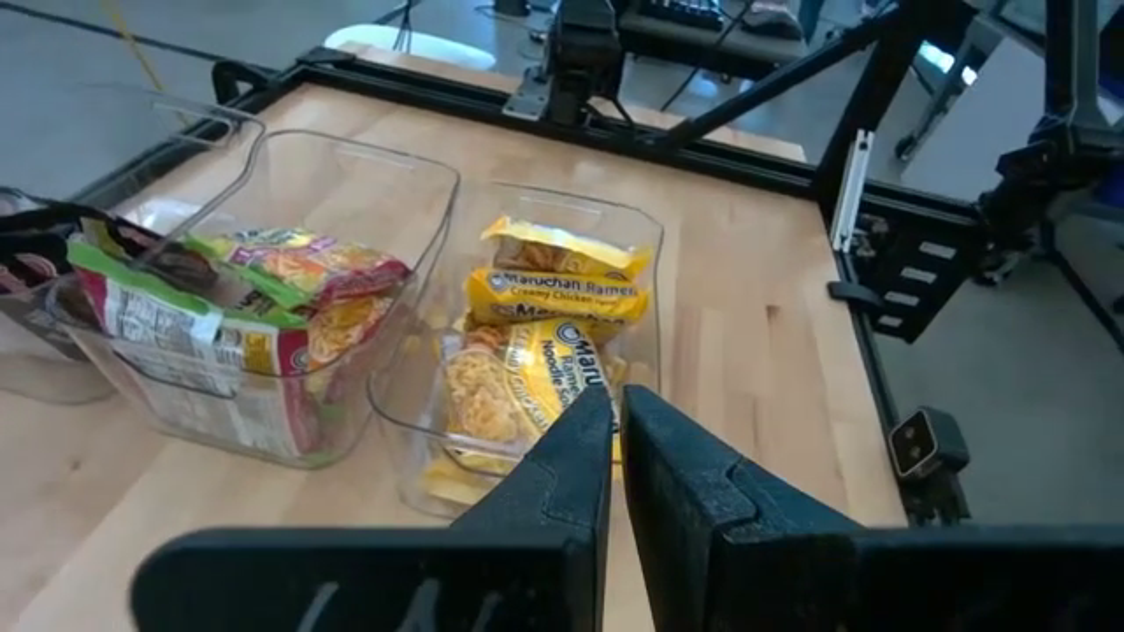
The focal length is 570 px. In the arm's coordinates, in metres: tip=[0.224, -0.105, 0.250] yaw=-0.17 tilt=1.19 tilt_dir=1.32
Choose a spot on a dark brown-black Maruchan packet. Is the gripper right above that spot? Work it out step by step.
Dark brown-black Maruchan packet: pixel (44, 222)
Spot straight below the gripper: below the picture
Error right in the picture: about -0.290 m
Error up in the picture: about 0.213 m
Picture right, in the arm's axes = (cos(yaw), sin(yaw)) = (cos(-0.17), sin(-0.17)) = (0.986, -0.169)
Picture up, in the arm's axes = (-sin(yaw), cos(yaw)) = (0.169, 0.986)
Move = error right * picture right + error up * picture up = -0.290 * (0.986, -0.169) + 0.213 * (0.169, 0.986) = (-0.250, 0.259) m
Target = tip + move = (0.224, -0.105) + (-0.250, 0.259) = (-0.026, 0.154) m
Distance to move = sqrt((-0.250)^2 + 0.259^2) = 0.360 m
Lined up (within 0.02 m)? 0.360 >= 0.02, so no
